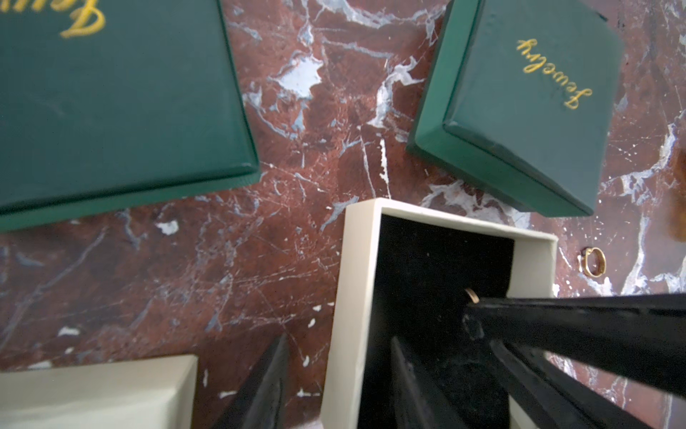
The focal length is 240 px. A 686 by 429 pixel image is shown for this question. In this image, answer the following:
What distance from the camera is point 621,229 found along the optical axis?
0.555 ft

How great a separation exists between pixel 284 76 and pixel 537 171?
0.11 m

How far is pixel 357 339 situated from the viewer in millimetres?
79

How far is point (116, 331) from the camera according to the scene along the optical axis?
0.08 meters

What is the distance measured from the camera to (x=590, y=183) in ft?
0.34

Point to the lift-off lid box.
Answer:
(356, 279)

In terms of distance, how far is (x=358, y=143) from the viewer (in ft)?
0.37

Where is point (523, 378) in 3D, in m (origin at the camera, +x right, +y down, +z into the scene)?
(0.065, 0.055, 0.085)

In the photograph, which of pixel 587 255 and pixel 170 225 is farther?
pixel 587 255

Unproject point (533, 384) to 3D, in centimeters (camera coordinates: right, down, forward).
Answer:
(6.7, 5.6, 8.4)

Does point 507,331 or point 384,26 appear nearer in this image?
point 507,331

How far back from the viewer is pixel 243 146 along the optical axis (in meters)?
0.06

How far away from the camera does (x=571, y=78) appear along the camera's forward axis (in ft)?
0.34

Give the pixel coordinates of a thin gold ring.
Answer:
[472,295]

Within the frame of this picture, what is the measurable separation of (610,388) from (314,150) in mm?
238

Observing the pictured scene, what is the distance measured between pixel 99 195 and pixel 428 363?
0.12 m

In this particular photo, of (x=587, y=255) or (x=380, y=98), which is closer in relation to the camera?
(x=380, y=98)

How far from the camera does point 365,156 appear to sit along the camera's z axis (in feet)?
0.37

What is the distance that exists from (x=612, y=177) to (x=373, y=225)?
204 millimetres
